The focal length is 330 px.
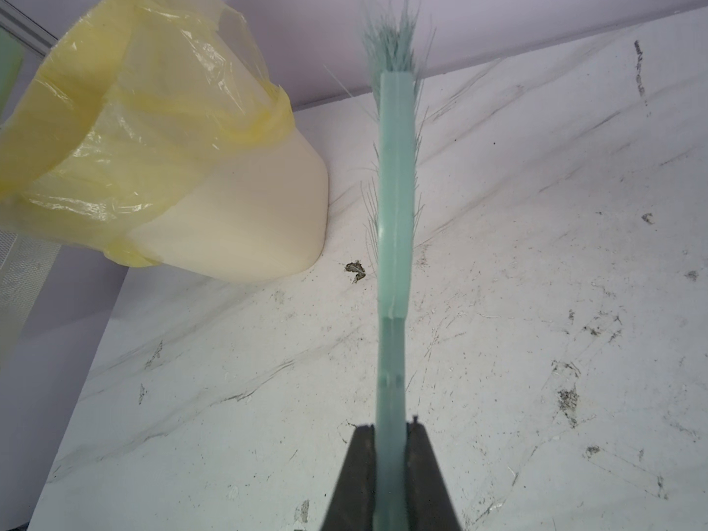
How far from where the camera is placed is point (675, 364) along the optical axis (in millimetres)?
235

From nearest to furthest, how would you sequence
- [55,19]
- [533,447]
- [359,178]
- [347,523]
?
[347,523], [533,447], [359,178], [55,19]

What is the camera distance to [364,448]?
0.083m

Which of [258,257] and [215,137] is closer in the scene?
[215,137]

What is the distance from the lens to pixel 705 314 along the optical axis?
9.19 inches

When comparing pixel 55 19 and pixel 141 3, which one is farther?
pixel 55 19

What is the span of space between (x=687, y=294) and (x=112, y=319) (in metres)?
0.831

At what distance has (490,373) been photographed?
302mm

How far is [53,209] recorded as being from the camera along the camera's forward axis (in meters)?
0.271

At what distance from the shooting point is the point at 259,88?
13.61 inches

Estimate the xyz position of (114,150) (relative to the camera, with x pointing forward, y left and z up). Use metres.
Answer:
(0.241, 0.162, 0.074)

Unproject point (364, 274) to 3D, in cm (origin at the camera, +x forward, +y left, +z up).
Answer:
(40.8, -1.5, -1.0)

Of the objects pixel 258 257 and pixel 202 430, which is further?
pixel 202 430

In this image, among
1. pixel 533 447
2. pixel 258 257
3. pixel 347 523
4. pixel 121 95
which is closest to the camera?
pixel 347 523

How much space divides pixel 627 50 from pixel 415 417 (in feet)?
1.409

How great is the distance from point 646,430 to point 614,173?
0.213 m

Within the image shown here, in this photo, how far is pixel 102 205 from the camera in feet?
0.891

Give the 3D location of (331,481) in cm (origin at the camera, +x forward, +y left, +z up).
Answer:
(35.0, 2.0, -20.6)

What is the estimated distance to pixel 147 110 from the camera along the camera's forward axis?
0.816 feet

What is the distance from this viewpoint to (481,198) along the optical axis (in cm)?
35.9

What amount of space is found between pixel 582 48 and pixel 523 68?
6.4 centimetres

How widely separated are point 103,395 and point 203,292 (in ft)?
0.788

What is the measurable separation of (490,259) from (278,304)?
11.14 inches
